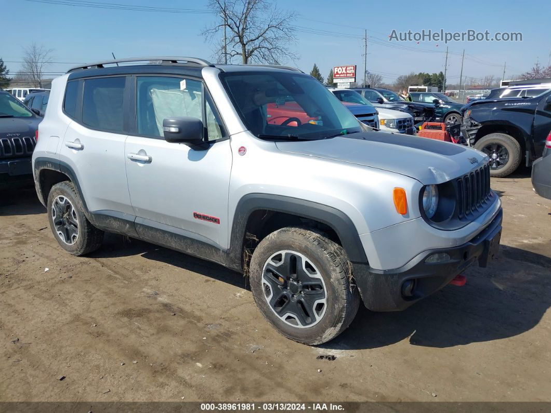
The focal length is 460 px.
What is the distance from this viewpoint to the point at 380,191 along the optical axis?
2797 mm

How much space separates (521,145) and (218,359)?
26.0ft

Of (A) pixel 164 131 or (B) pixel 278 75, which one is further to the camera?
(B) pixel 278 75

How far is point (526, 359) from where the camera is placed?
3.15 m

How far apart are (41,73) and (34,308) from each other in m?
49.9

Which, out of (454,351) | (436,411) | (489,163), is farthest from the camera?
(489,163)

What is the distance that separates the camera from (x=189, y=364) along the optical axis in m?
3.14

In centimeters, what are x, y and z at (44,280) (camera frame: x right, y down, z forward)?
(-229, 73, 458)

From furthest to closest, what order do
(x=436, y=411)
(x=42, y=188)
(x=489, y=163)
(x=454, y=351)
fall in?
(x=42, y=188), (x=489, y=163), (x=454, y=351), (x=436, y=411)

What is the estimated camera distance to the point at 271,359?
10.5 ft

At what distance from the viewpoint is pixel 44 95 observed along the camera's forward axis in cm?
1380

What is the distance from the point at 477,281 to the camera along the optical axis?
4371mm

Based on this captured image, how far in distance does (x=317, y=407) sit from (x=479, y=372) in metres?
1.13

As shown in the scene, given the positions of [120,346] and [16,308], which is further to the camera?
[16,308]

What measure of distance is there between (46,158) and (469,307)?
14.6 ft

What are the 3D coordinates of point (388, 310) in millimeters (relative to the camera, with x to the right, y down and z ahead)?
(731, 672, 2984)

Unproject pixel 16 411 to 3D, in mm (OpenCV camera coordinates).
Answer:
(-1515, 1198, 2699)

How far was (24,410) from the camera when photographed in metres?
2.71

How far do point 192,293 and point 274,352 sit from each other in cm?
125

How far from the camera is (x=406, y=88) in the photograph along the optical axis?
237 ft

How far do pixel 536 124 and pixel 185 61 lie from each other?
7.05 m

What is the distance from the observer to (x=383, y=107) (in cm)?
1410
